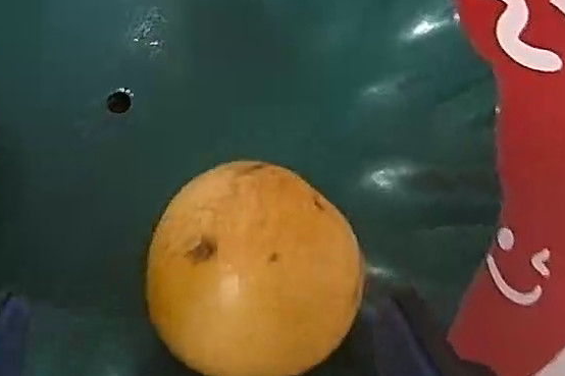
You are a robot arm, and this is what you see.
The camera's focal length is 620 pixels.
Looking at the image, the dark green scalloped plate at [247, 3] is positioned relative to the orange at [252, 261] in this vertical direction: up.
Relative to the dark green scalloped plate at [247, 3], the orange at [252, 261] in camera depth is closer.
